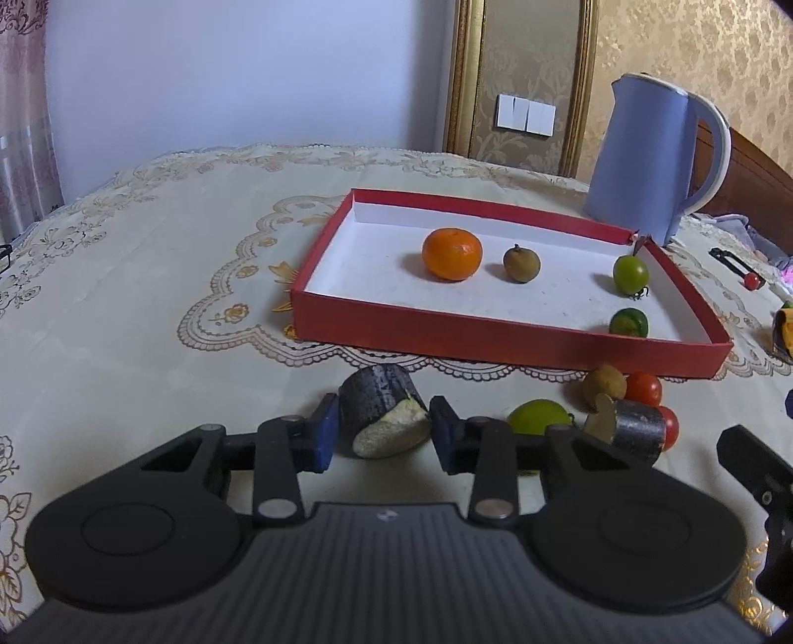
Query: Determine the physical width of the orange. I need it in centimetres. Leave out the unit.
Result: 4.4
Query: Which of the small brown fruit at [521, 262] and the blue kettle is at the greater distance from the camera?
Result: blue kettle
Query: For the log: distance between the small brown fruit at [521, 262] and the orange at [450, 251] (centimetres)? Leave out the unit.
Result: 5.9
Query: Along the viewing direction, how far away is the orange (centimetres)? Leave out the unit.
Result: 25.9
